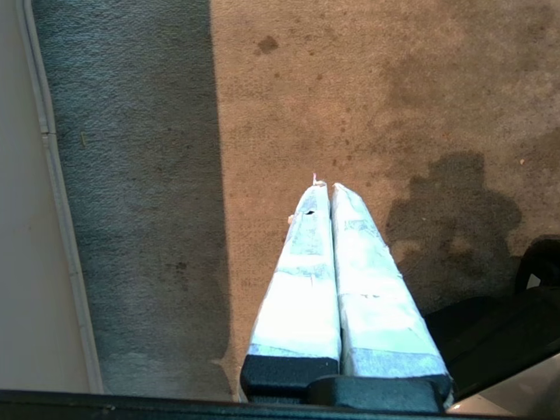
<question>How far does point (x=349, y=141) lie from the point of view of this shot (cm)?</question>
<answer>50.8</answer>
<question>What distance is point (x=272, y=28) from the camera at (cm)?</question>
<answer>47.9</answer>
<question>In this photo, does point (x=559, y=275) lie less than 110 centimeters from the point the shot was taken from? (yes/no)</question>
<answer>yes</answer>
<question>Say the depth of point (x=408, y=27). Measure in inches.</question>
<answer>18.4</answer>
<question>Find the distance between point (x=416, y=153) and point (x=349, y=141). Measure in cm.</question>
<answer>9.2</answer>
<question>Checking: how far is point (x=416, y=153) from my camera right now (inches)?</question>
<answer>19.9</answer>
